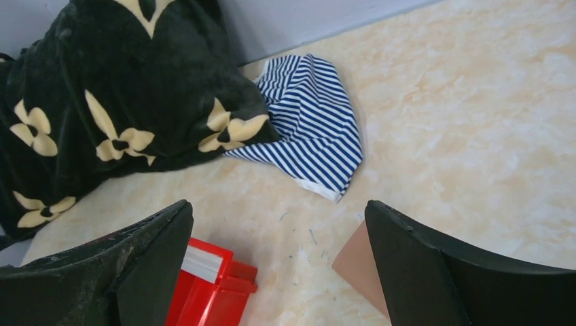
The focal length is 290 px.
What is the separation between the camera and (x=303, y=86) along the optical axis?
0.435m

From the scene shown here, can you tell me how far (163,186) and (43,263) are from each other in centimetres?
52.4

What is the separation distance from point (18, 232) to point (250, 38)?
2.343 feet

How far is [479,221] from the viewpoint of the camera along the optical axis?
30.5 cm

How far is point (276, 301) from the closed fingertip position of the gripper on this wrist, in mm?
262

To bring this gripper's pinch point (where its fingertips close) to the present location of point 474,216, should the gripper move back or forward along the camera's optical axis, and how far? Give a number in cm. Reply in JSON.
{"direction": "forward", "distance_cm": 16.0}

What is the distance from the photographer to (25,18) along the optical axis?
62.0 centimetres

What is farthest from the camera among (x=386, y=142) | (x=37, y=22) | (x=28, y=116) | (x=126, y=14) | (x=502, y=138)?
(x=37, y=22)

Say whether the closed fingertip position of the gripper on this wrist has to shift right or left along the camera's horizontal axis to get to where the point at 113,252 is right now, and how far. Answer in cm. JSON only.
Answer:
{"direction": "left", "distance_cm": 4.5}

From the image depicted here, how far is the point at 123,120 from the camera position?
0.475 m

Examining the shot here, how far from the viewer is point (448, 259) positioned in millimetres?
77

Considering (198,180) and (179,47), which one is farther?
(198,180)

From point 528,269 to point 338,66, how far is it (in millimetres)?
476

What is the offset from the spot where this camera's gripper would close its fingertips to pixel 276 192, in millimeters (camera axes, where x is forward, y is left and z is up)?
(289, 13, -21)

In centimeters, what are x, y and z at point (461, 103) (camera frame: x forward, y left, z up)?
(37.2, -22.1, 7.8)

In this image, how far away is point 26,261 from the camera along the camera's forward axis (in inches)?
26.57

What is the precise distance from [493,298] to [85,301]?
90mm

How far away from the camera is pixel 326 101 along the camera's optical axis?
1.406ft

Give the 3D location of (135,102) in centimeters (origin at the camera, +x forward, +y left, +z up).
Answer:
(45.6, 23.9, 9.7)

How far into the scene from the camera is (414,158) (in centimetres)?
36.7

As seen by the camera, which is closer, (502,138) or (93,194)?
(502,138)

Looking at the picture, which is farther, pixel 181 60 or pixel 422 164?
pixel 181 60

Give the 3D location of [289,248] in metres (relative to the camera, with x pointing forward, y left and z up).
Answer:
(0.388, -0.002, -0.111)

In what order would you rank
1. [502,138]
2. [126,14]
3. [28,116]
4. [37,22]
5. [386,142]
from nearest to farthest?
[502,138] < [386,142] < [126,14] < [28,116] < [37,22]

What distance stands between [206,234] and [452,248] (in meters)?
0.426

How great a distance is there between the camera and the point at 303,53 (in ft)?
1.825

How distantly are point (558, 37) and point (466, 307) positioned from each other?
446 mm
